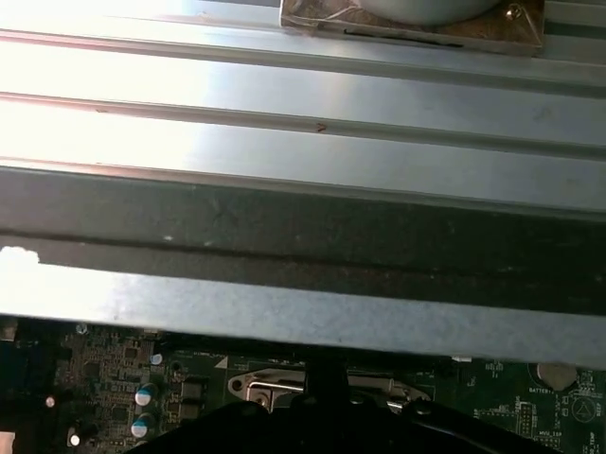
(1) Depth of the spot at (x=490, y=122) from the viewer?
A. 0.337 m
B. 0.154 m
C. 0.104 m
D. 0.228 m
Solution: D. 0.228 m
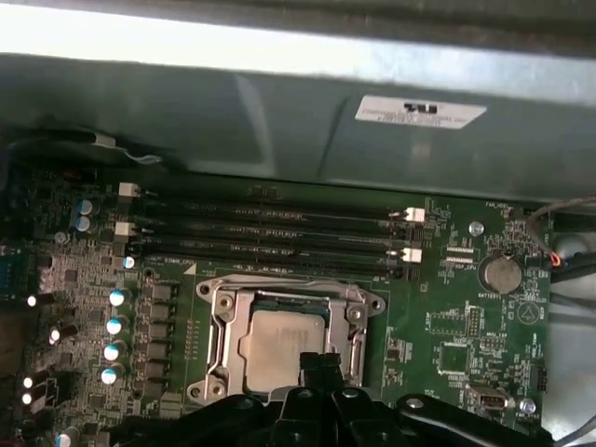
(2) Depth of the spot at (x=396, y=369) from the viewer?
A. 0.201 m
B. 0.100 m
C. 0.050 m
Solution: A. 0.201 m
